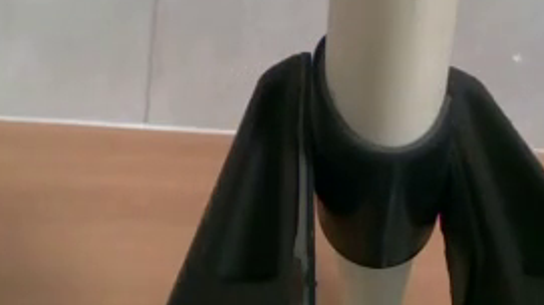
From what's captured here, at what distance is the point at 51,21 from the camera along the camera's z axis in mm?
673

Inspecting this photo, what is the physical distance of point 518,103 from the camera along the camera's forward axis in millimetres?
741

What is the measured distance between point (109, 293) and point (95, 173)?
0.483 feet

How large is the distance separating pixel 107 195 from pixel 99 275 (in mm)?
96

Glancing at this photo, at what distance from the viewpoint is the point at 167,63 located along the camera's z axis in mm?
725

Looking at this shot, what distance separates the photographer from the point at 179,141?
72.7cm

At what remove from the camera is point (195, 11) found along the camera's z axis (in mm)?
684

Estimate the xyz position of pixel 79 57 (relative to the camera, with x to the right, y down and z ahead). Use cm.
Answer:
(-20.2, -10.3, 70.6)

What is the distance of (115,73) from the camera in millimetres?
726

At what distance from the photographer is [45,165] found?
25.85 inches

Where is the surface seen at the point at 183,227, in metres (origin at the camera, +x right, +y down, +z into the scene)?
(-0.081, 0.069, 0.634)

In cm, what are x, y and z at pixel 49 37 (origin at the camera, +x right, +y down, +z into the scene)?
(-22.7, -12.1, 68.5)

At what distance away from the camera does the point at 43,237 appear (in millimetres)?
591

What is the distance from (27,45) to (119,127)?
4.96 inches

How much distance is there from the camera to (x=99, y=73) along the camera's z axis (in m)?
0.72
